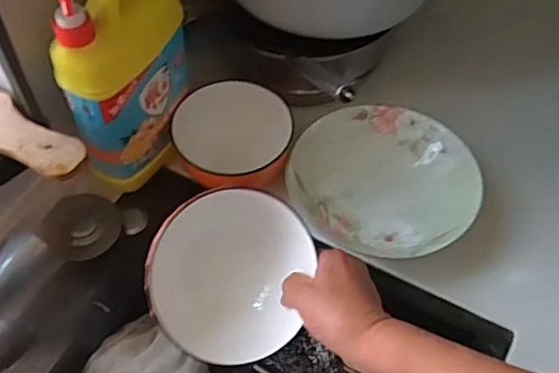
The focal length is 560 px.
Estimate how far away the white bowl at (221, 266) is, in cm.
45.3
